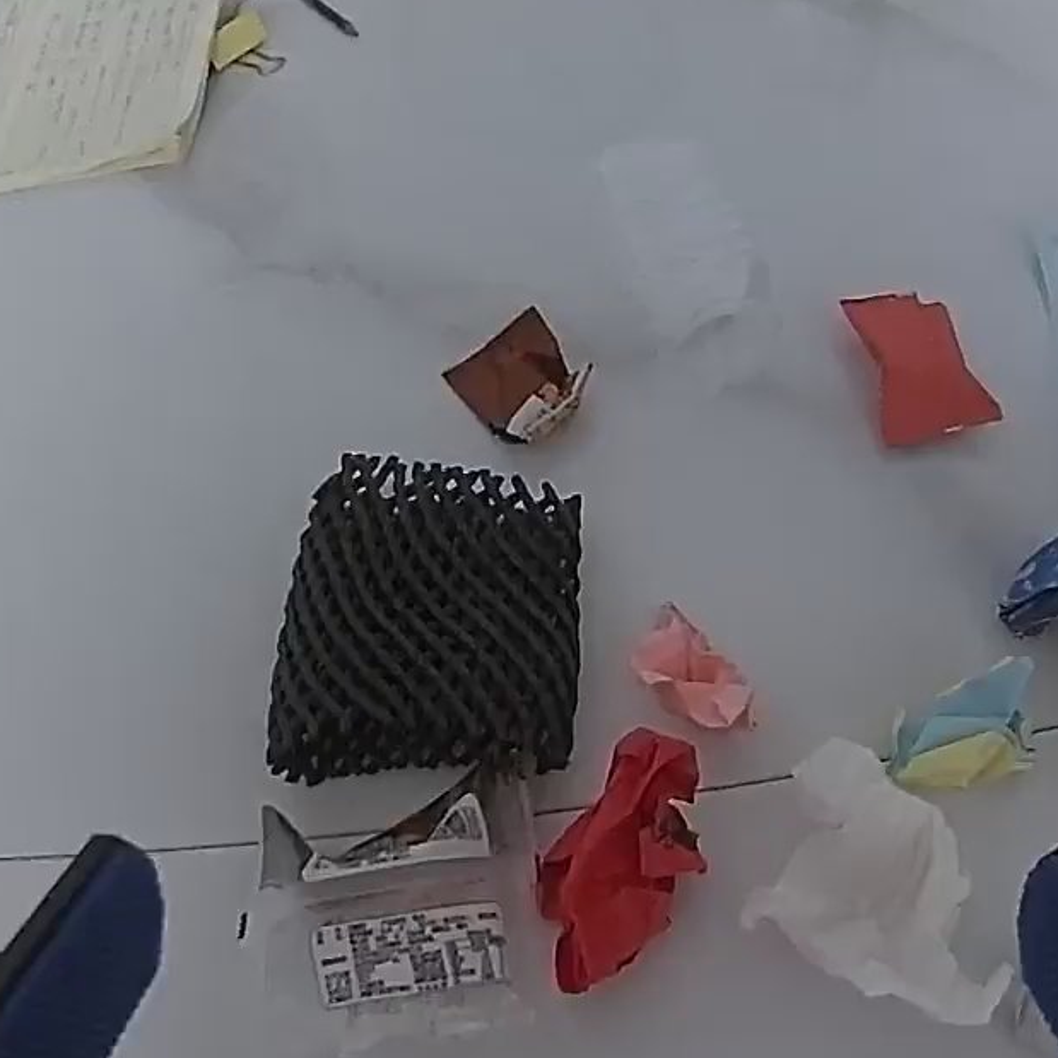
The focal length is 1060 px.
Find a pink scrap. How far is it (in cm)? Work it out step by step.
Location: (691, 667)
Edge pixels: (648, 633), (737, 727)
Size in pixels = sqrt((737 - 648)^2 + (727 - 633)^2) = 129 px
Real size: about 4.8 cm
Distance = focal length * real size / size in pixels = 1060 * 4.8 / 129 = 39.4 cm
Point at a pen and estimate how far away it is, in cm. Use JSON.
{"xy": [313, 0], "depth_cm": 67.1}
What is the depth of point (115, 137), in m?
0.568
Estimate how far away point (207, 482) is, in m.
0.445
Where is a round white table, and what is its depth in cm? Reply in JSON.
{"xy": [94, 486], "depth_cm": 44.4}
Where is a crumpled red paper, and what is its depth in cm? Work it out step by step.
Location: (621, 853)
Edge pixels: (554, 962), (696, 758)
Size in pixels = sqrt((696 - 554)^2 + (962 - 758)^2) = 249 px
Real size: about 7.8 cm
Distance = focal length * real size / size in pixels = 1060 * 7.8 / 249 = 33.2 cm
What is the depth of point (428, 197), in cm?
54.2
